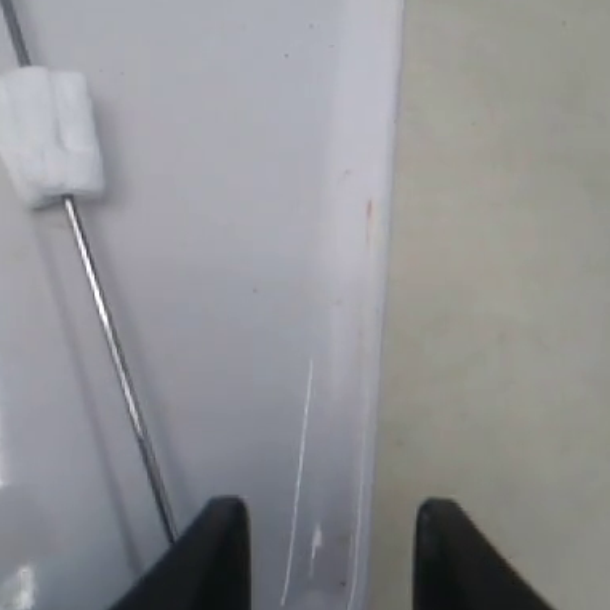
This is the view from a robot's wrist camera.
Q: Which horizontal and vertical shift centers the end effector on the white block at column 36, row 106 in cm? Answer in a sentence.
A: Shift 6.4 centimetres to the left and 6.0 centimetres up.
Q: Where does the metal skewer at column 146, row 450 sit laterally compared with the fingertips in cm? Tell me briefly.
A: 4.2 centimetres to the left or so.
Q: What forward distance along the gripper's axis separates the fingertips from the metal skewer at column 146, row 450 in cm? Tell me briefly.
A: 5.7 centimetres more.
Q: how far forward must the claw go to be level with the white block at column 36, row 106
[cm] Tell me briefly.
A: Something like 7.6 centimetres.
